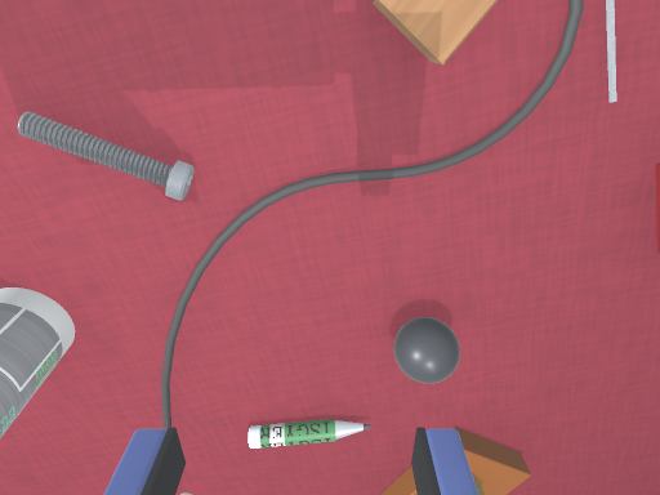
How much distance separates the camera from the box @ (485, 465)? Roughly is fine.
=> Roughly 0.30 metres from the viewpoint.
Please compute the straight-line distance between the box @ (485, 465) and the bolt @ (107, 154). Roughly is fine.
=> Around 0.33 metres.
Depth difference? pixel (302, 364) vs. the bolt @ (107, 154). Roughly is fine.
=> About 0.09 metres further away.
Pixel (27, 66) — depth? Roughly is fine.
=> Close to 0.18 metres.
